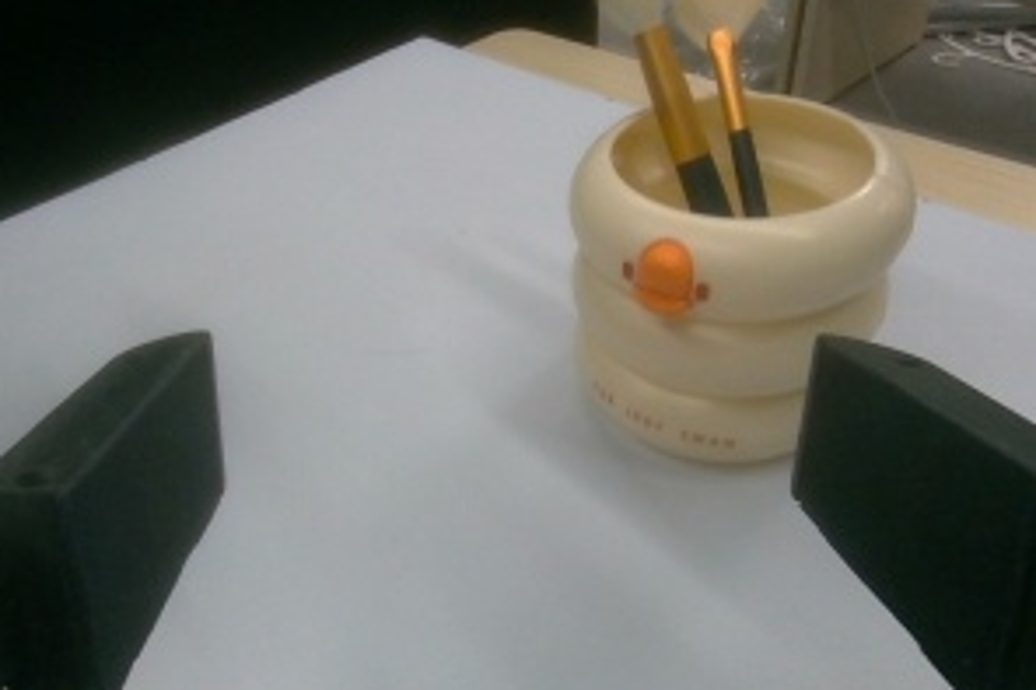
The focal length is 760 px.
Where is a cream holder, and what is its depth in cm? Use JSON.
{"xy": [712, 292], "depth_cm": 21.1}
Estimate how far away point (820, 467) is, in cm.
9.4
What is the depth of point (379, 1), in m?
1.00
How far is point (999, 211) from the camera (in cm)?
38.6
